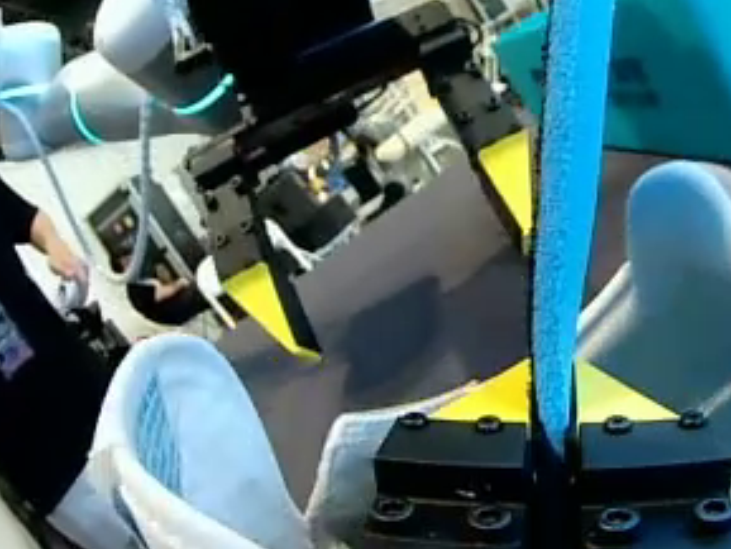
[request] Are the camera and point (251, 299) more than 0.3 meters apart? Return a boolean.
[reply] False
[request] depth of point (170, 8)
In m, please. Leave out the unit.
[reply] 0.262
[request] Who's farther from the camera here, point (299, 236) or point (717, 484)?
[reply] point (299, 236)
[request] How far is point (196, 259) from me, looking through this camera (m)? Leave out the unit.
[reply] 4.699
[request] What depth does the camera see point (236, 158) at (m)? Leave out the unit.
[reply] 0.218
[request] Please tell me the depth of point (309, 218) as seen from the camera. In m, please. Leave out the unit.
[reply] 2.699
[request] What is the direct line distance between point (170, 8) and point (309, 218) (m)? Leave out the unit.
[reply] 2.446
